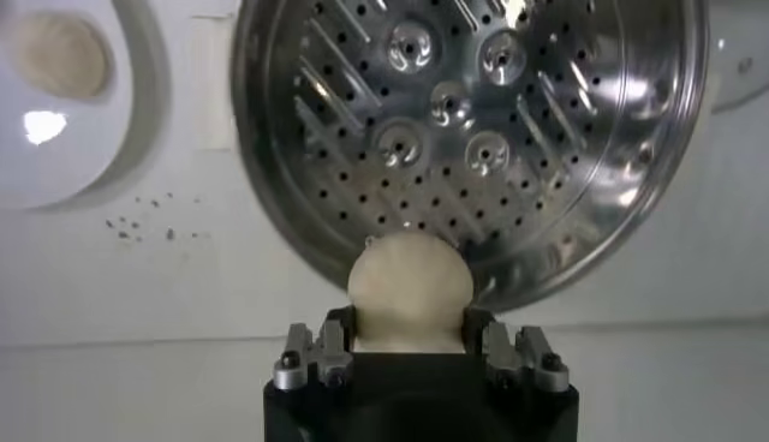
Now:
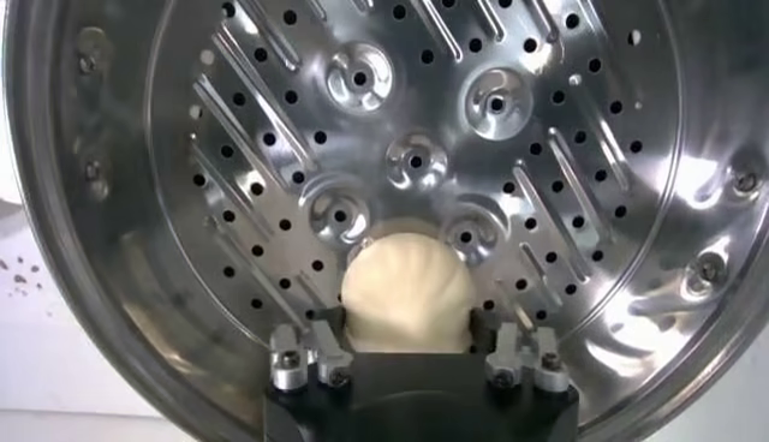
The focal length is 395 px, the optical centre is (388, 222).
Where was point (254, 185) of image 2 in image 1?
[340, 130]
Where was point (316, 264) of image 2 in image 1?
[384, 182]
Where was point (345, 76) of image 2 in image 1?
[400, 47]
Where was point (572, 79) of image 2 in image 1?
[552, 38]
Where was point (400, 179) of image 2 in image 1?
[440, 117]
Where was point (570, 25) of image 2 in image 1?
[548, 1]
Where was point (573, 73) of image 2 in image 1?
[552, 34]
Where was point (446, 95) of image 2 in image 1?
[468, 56]
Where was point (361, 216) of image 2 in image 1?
[413, 146]
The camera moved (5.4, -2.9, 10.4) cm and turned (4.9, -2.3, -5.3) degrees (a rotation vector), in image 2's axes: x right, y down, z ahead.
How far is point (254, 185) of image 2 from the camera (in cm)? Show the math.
In image 1: (340, 130)
Lens distortion: small
Without the rotation = (340, 130) rotated by (-4.9, 2.3, 5.3) degrees = (364, 162)
Parallax in x = 364 − 254 = 110 px
Pixels from centre = 364 − 388 = -24 px
Depth = (focal length × move right − pixels from centre × move ahead) / parallax = (395 × 5.4 − (-24) × 10.4) / 110 = (2133 − (-249.6)) / 110 = 2382.6 / 110 = 21.7 cm
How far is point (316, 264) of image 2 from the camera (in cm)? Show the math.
In image 1: (384, 182)
Lens distortion: small
Without the rotation = (384, 182) rotated by (-4.9, 2.3, 5.3) degrees = (402, 216)
Parallax in x = 402 − 316 = 86 px
Pixels from centre = 402 − 388 = 14 px
Depth = (focal length × move right − pixels from centre × move ahead) / parallax = (395 × 5.4 − 14 × 10.4) / 86 = (2133 − 145.6) / 86 = 1987.4 / 86 = 23.1 cm
